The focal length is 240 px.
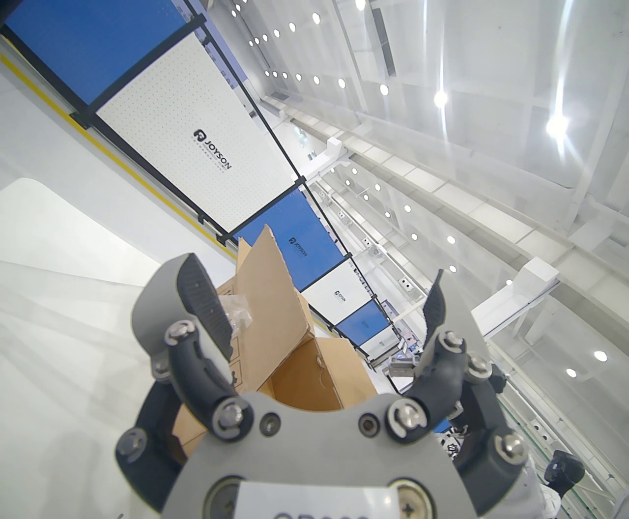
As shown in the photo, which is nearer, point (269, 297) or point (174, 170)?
point (269, 297)

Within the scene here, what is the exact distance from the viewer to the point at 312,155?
871.4 cm

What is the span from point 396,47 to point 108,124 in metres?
6.381

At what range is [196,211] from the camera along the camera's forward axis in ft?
7.628

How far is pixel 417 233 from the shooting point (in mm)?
8078

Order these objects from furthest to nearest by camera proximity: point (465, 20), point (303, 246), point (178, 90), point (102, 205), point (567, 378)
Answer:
point (567, 378)
point (465, 20)
point (303, 246)
point (178, 90)
point (102, 205)

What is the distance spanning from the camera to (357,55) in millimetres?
6044

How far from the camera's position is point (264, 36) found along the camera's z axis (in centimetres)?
791.7

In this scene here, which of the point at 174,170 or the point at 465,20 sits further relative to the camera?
the point at 465,20

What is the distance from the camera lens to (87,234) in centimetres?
38.9

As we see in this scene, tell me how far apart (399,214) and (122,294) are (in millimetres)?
8578

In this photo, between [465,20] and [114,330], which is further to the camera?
[465,20]

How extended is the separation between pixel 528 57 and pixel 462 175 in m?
2.937

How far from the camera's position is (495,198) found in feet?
19.045

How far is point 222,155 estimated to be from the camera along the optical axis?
2.130 m

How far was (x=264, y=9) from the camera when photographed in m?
7.259

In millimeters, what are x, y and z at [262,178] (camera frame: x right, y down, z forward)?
(-595, -848, 2412)

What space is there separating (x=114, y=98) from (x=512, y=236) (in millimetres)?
7084

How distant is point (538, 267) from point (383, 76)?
19.598 ft

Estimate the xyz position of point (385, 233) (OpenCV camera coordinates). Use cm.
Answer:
(236.0, -95.6, 839.0)

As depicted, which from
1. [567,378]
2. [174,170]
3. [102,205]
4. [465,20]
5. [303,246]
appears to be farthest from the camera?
[567,378]

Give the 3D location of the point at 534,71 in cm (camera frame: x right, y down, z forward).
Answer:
(370.6, -327.7, 359.7)

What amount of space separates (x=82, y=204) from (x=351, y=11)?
24.066ft
